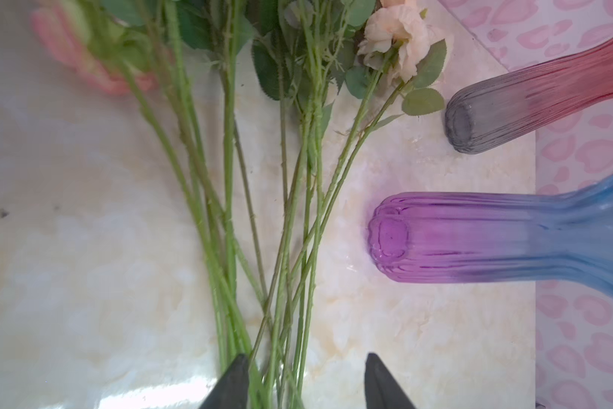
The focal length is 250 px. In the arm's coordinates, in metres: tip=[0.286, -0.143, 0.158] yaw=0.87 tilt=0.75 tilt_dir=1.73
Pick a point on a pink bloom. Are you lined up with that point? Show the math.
Pink bloom: pixel (51, 24)
Where the gripper would land if lowered straight down: (220, 303)
Gap right in the image: about -0.104 m
Gap up in the image: about 0.166 m
Image right, in the arm's axes = (cos(yaw), sin(yaw)) = (cos(0.87), sin(0.87)) = (0.645, 0.764)
Image up, in the arm's axes = (-sin(yaw), cos(yaw)) = (-0.764, 0.645)
Move = gap right * image right + gap up * image up = -0.104 * (0.645, 0.764) + 0.166 * (-0.764, 0.645) = (-0.194, 0.028) m
Target = tip + move = (0.286, -0.143) + (-0.194, 0.028) = (0.092, -0.115) m
Length of the move = sqrt((-0.194)^2 + 0.028^2) = 0.196 m
Lined up (within 0.02 m)? 0.196 >= 0.02, so no
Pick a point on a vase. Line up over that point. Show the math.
Vase: pixel (589, 236)
Where the gripper would land if lowered straight down: (220, 303)
Gap right in the image: about 0.196 m
Gap up in the image: about 0.047 m
Image right, in the arm's axes = (cos(yaw), sin(yaw)) = (cos(0.87), sin(0.87)) = (0.645, 0.764)
Image up, in the arm's axes = (-sin(yaw), cos(yaw)) = (-0.764, 0.645)
Move = gap right * image right + gap up * image up = 0.196 * (0.645, 0.764) + 0.047 * (-0.764, 0.645) = (0.091, 0.180) m
Target = tip + move = (0.286, -0.143) + (0.091, 0.180) = (0.377, 0.037) m
Length of the move = sqrt(0.091^2 + 0.180^2) = 0.202 m
Lined up before the move (within 0.02 m)? 0.202 >= 0.02, so no
